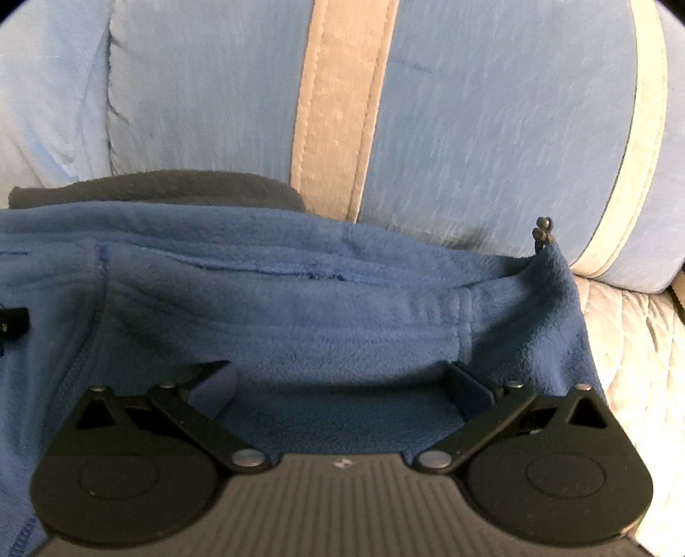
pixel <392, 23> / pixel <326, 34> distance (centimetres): 3.3
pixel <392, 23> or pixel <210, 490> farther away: pixel <392, 23>
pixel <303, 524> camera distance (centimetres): 4.0
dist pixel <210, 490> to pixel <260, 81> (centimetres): 16.6
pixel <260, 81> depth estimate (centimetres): 13.2
